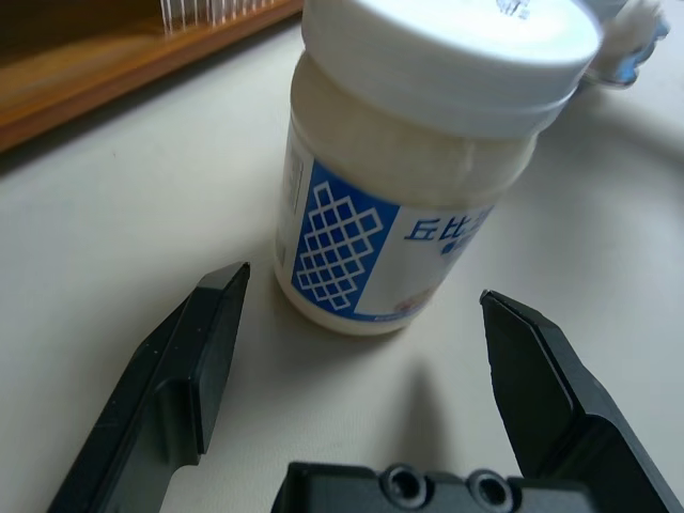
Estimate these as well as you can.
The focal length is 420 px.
**Question:** Estimate depth: the point at (644, 467). (in m)
**Answer:** 0.063 m

**Question:** depth of the point at (390, 344)
(in m)
**Answer:** 0.131 m

**Question:** Using depth, how far is the point at (409, 201) from the point at (345, 181) (m)?
**Answer:** 0.013 m

**Question:** Which one's further back, the point at (409, 201) or the point at (267, 322)?
**Answer:** the point at (267, 322)

